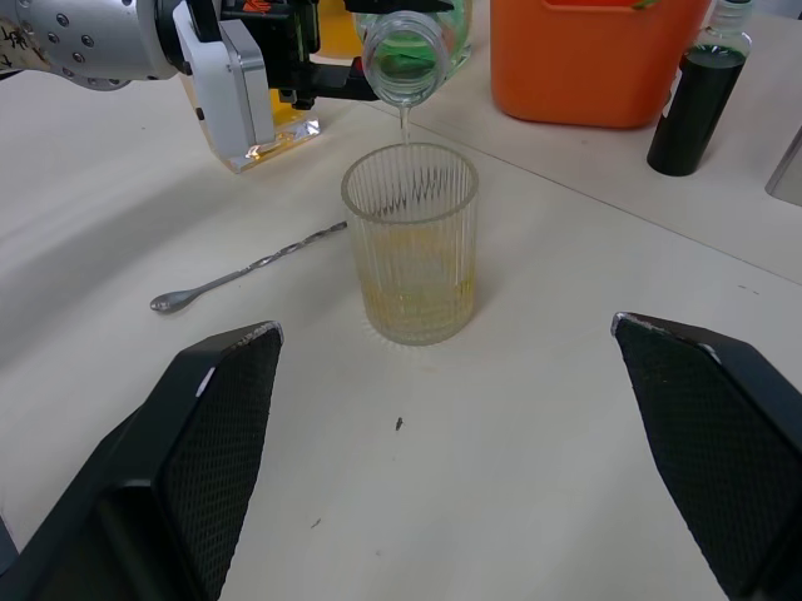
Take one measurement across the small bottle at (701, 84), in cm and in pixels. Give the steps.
Actual size ≈ 3.9 cm
Edge pixels: (678, 74), (728, 96)
Size in pixels = √((728 − 678)² + (96 − 74)²) = 55 px
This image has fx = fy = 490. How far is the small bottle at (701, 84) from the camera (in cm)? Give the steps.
Distance from the camera = focal length × actual size / size in pixels = 490 × 3.9 / 55 = 34.7 cm
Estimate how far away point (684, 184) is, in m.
0.373
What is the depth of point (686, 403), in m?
0.078
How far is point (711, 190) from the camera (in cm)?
36.6
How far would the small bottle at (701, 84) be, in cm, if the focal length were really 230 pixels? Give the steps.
Distance from the camera = focal length × actual size / size in pixels = 230 × 3.9 / 55 = 16.3 cm
